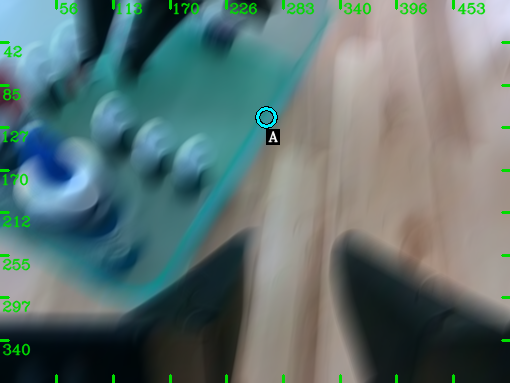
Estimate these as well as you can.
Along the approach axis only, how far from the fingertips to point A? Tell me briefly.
About 19.1 cm.
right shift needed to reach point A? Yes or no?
No
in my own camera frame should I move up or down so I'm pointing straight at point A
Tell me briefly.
Up, as the camera sees it.
